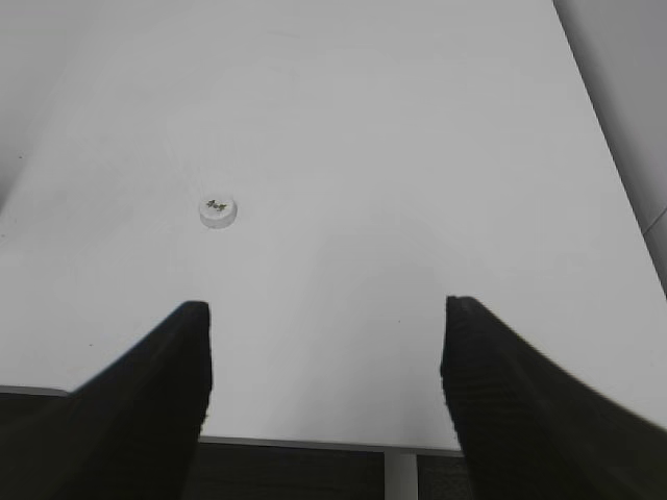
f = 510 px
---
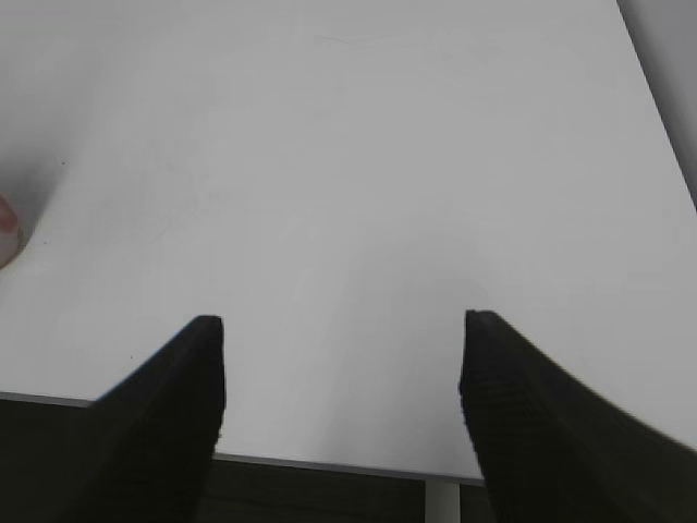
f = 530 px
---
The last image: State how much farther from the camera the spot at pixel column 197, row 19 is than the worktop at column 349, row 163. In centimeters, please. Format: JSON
{"value_cm": 12.4}
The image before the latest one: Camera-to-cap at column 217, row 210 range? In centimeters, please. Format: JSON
{"value_cm": 42.2}
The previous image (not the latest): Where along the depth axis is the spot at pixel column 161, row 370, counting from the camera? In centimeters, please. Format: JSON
{"value_cm": 8.8}
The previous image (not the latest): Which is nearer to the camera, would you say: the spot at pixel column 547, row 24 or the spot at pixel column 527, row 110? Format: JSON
{"value": "spot at pixel column 527, row 110"}
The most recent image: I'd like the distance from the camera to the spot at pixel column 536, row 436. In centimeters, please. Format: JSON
{"value_cm": 8.1}
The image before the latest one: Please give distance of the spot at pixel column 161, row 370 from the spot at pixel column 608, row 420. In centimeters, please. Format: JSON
{"value_cm": 7.0}
